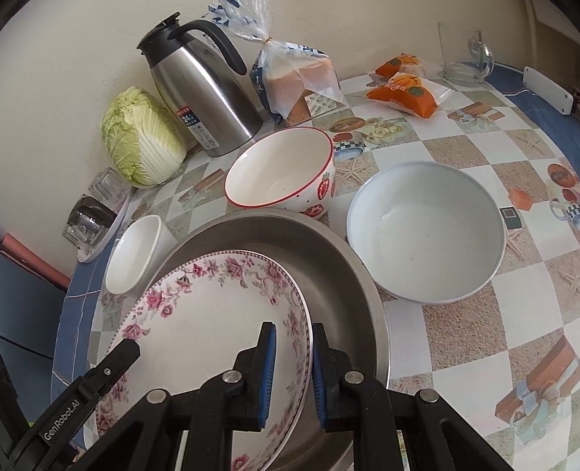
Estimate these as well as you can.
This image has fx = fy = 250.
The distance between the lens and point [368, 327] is 12.4 centimetres.
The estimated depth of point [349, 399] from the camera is 6.5 centimetres.
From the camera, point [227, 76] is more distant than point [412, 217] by 16.0 centimetres.
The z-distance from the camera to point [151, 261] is 24.1 centimetres.
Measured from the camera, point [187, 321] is 18.0 centimetres away.
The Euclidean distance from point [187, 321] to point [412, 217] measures 20.3 centimetres.
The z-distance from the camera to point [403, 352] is 15.4 centimetres.
